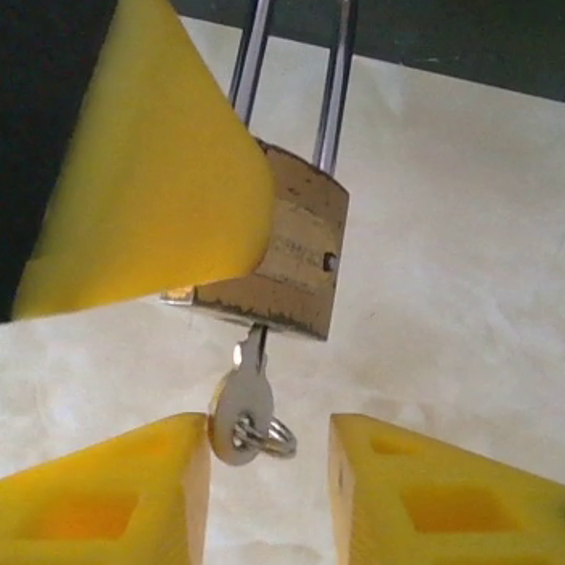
If objects in the photo were listed from top to bottom, which of the small silver key @ x=245, y=428 or the tiny brass block padlock @ x=288, y=292 would come later?
1: the tiny brass block padlock
2: the small silver key
Answer: 2: the small silver key
Scanning the photo bottom row first and moving up, which gets encountered later, the tiny brass block padlock @ x=288, y=292 or the small silver key @ x=245, y=428?
1: the tiny brass block padlock
2: the small silver key
Answer: 1: the tiny brass block padlock
